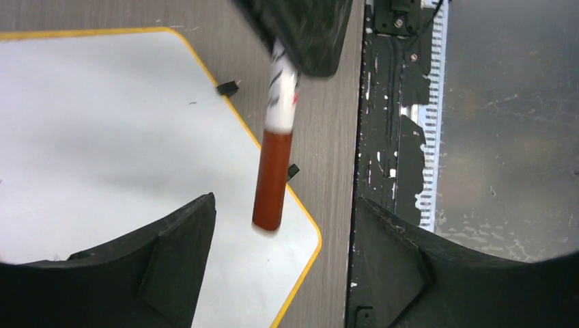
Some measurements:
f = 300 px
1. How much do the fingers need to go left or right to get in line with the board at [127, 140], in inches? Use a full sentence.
The side-to-side move that centers the gripper on the board at [127, 140] is 5.8 in to the left.
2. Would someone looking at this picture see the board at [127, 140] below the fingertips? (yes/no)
No.
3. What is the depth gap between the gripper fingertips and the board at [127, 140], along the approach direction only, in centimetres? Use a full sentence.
Moving straight along its axis, the tool tip reaches the level of the board at [127, 140] after 10.9 cm.
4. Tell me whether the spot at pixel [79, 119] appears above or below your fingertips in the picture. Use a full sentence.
In the picture, the spot at pixel [79, 119] is above the fingertips.
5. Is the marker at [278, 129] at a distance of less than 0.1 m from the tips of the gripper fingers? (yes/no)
Yes
